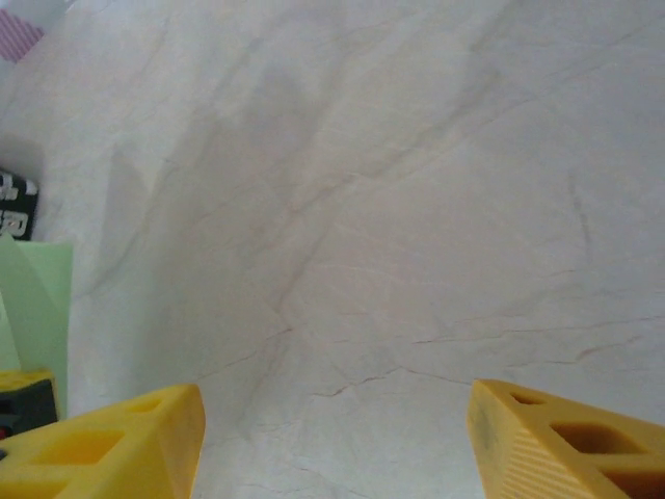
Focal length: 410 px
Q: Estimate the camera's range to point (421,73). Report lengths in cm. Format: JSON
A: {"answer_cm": 24.3}
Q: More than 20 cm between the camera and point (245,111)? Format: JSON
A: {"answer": true}
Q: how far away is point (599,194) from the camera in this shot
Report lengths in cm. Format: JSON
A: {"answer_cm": 19.1}
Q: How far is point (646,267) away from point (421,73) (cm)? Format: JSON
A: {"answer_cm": 15.6}
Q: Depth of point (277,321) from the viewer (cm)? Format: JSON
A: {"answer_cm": 28.7}
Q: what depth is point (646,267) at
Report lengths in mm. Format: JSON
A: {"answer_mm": 180}
